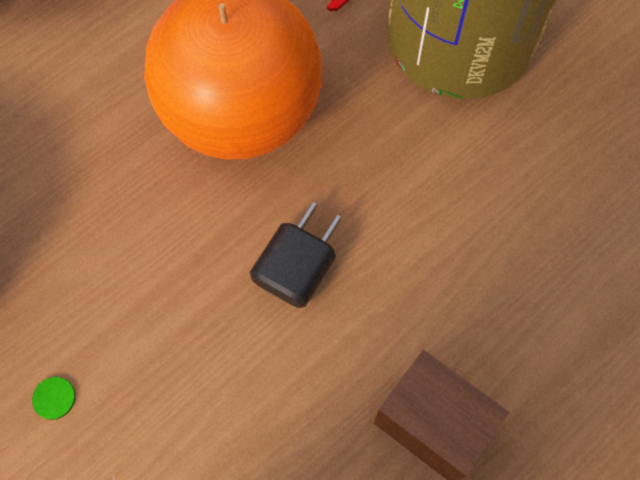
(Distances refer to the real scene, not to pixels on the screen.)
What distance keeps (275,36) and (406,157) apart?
0.305 feet

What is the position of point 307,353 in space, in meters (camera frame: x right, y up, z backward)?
(-0.005, -0.050, -0.355)

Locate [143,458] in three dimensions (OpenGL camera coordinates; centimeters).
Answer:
(-7.4, -9.2, -33.9)

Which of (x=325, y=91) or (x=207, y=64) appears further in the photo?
(x=325, y=91)

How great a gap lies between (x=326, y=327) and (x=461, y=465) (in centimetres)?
8.8

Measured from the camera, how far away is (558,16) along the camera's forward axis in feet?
1.37

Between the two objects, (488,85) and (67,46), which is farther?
(67,46)

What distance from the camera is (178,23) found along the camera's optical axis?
0.34 meters

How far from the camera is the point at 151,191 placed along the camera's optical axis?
0.38 meters

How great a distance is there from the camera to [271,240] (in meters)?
0.36

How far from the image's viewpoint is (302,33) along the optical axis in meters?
0.34

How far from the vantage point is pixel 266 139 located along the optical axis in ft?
1.15

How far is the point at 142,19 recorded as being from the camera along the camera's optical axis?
42.0 cm

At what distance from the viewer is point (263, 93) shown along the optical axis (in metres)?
0.33

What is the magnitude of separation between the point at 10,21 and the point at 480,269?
27.1 cm

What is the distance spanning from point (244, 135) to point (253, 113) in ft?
0.04

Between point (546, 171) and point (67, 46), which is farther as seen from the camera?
point (67, 46)

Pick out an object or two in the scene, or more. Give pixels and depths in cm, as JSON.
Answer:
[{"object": "block", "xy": [440, 417], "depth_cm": 30.9}, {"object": "coin", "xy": [53, 398], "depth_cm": 34.7}]
